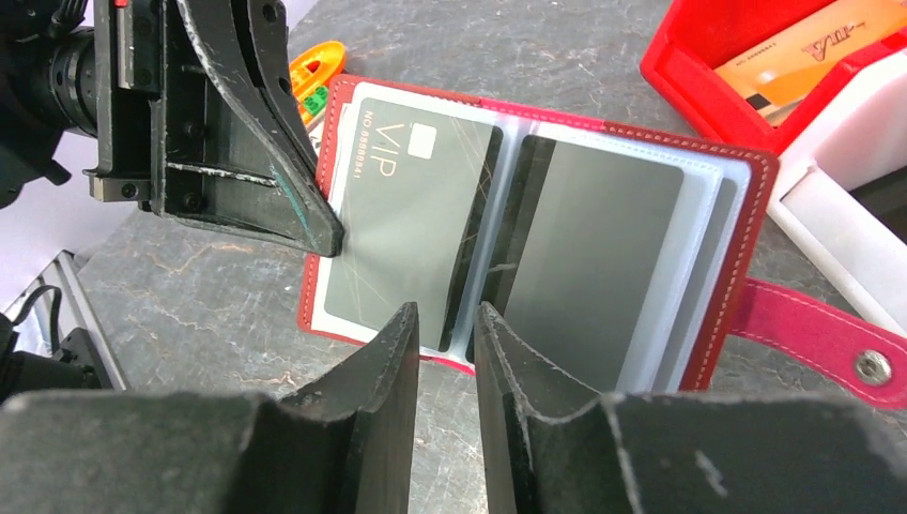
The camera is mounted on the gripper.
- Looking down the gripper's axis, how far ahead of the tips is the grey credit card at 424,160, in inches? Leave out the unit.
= 1.9
